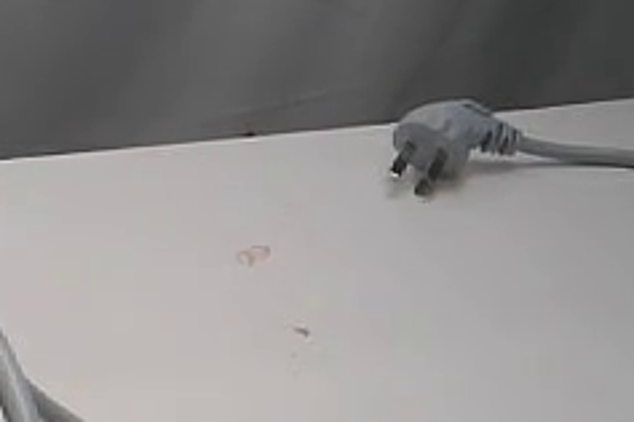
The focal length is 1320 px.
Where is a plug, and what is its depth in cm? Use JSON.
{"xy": [437, 145], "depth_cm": 60.5}
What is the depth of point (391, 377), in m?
0.488
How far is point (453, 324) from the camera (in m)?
0.516
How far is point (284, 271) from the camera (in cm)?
56.2
